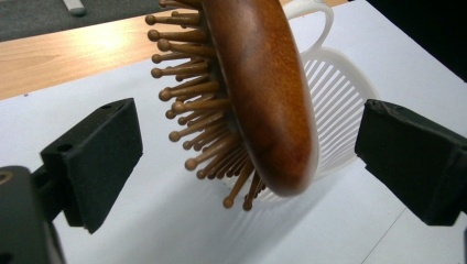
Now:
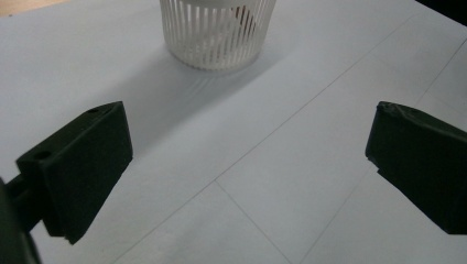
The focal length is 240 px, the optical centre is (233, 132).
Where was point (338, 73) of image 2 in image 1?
[402, 205]
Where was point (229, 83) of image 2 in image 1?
[278, 220]
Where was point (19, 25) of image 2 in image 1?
[30, 113]
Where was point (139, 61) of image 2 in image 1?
[171, 178]
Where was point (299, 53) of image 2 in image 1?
[357, 171]
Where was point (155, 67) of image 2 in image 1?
[190, 190]
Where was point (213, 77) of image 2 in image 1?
[258, 210]
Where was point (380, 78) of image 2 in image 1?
hidden
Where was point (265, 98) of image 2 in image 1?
[319, 247]
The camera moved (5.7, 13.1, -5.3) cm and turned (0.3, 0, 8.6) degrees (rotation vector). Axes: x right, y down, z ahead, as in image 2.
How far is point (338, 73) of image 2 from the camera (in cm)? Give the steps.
Same point in image 1: (402, 205)
Lens distortion: small
Without the rotation = (402, 205) rotated by (-0.3, 0, -8.6) degrees = (411, 180)
Parallax in y = 180 - 73 = 107 px
Pixels from centre = 180 - 132 = 48 px
Depth = (focal length × move down - pixels from centre × move ahead) / parallax = (240 × 13.1 - 48 × (-5.3)) / 107 = (3144 - (-254.4)) / 107 = 3398.4 / 107 = 31.8 cm
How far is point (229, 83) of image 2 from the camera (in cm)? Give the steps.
Same point in image 1: (278, 220)
Lens distortion: small
Without the rotation = (278, 220) rotated by (-0.3, 0, -8.6) degrees = (291, 214)
Parallax in y = 214 - 83 = 131 px
Pixels from centre = 214 - 132 = 82 px
Depth = (focal length × move down - pixels from centre × move ahead) / parallax = (240 × 13.1 - 82 × (-5.3)) / 131 = (3144 - (-434.6)) / 131 = 3578.6 / 131 = 27.3 cm
